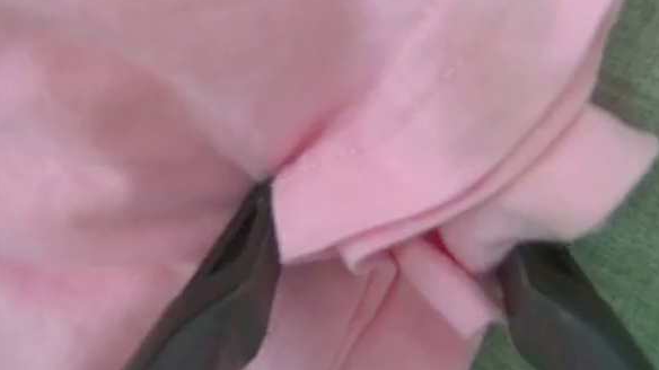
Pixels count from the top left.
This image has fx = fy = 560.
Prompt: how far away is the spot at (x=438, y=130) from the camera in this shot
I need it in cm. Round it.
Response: 8 cm

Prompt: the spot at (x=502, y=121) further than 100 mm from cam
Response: No

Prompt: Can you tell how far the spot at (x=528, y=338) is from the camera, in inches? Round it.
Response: 3 in

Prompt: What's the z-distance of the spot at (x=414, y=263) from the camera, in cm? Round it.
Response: 9 cm

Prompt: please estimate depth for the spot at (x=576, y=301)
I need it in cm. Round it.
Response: 8 cm

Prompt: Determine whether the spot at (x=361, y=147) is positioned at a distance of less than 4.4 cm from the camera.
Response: No

